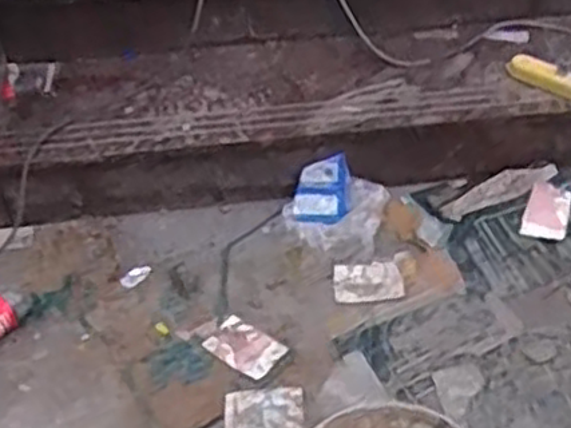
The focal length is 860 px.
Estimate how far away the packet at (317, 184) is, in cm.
195.6
